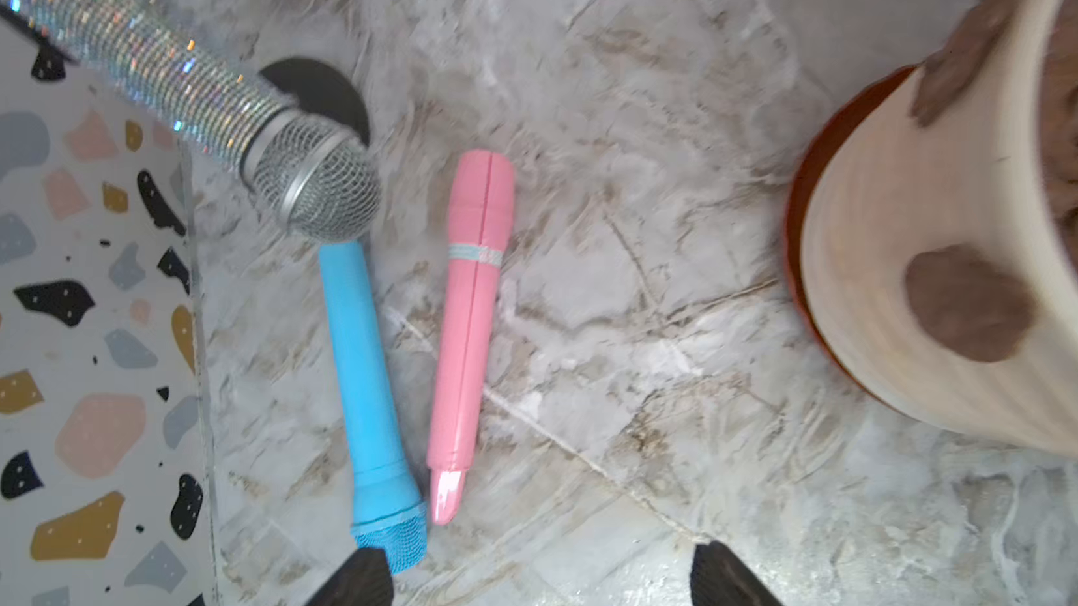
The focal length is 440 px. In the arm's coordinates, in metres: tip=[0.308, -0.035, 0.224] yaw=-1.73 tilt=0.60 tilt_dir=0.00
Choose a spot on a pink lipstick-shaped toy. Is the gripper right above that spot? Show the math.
Pink lipstick-shaped toy: pixel (468, 331)
Spot straight below the gripper: (577, 435)
Error right in the image ~ -0.070 m
Error up in the image ~ 0.066 m
Image right, in the arm's axes = (cos(yaw), sin(yaw)) = (cos(-1.73), sin(-1.73)) = (-0.159, -0.987)
Image up, in the arm's axes = (-sin(yaw), cos(yaw)) = (0.987, -0.159)
Move = error right * image right + error up * image up = -0.070 * (-0.159, -0.987) + 0.066 * (0.987, -0.159) = (0.076, 0.059) m
Target = tip + move = (0.308, -0.035) + (0.076, 0.059) = (0.384, 0.024) m
Length of the move = sqrt(0.076**2 + 0.059**2) = 0.096 m
Lined up (within 0.02 m)? 0.096 >= 0.02, so no
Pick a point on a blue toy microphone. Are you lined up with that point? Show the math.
Blue toy microphone: pixel (370, 386)
Spot straight below the gripper: (577, 435)
Error right in the image ~ -0.139 m
Error up in the image ~ 0.032 m
Image right, in the arm's axes = (cos(yaw), sin(yaw)) = (cos(-1.73), sin(-1.73)) = (-0.159, -0.987)
Image up, in the arm's axes = (-sin(yaw), cos(yaw)) = (0.987, -0.159)
Move = error right * image right + error up * image up = -0.139 * (-0.159, -0.987) + 0.032 * (0.987, -0.159) = (0.054, 0.132) m
Target = tip + move = (0.308, -0.035) + (0.054, 0.132) = (0.362, 0.097) m
Length of the move = sqrt(0.054**2 + 0.132**2) = 0.143 m
Lined up (within 0.02 m)? 0.143 >= 0.02, so no
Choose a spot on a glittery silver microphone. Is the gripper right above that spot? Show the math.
Glittery silver microphone: pixel (197, 88)
Spot straight below the gripper: (577, 435)
Error right in the image ~ -0.140 m
Error up in the image ~ 0.143 m
Image right, in the arm's axes = (cos(yaw), sin(yaw)) = (cos(-1.73), sin(-1.73)) = (-0.159, -0.987)
Image up, in the arm's axes = (-sin(yaw), cos(yaw)) = (0.987, -0.159)
Move = error right * image right + error up * image up = -0.140 * (-0.159, -0.987) + 0.143 * (0.987, -0.159) = (0.163, 0.115) m
Target = tip + move = (0.308, -0.035) + (0.163, 0.115) = (0.471, 0.080) m
Length of the move = sqrt(0.163**2 + 0.115**2) = 0.199 m
Lined up (within 0.02 m)? 0.199 >= 0.02, so no
